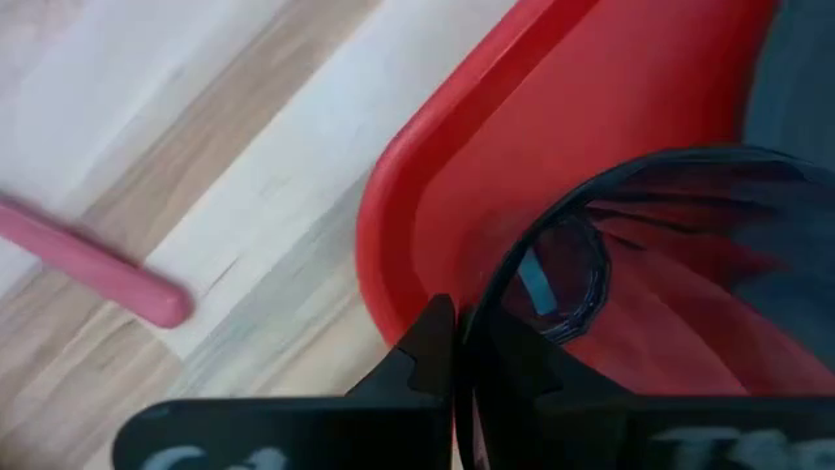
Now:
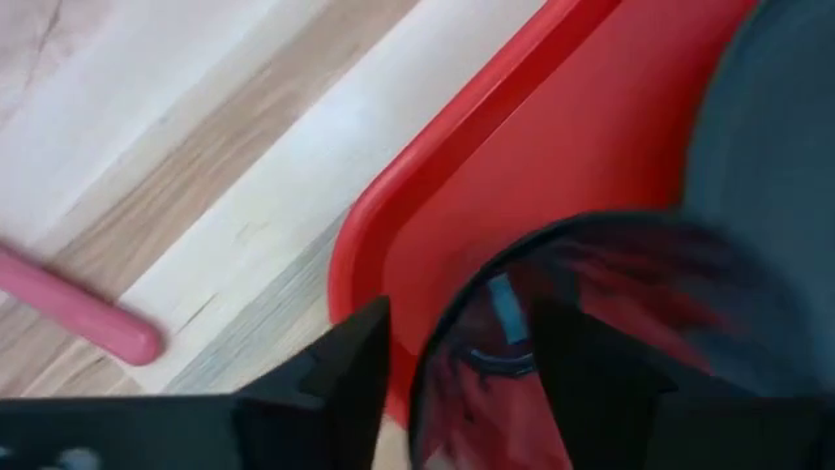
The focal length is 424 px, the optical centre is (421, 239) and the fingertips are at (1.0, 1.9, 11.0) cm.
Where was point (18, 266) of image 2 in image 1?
[41, 229]
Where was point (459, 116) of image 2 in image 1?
[478, 73]
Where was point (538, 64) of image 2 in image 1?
[568, 8]
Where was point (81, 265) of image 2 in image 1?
[106, 228]
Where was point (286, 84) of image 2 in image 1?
[303, 32]
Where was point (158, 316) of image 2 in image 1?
[185, 278]
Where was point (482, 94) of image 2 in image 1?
[501, 48]
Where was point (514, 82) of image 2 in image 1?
[537, 33]
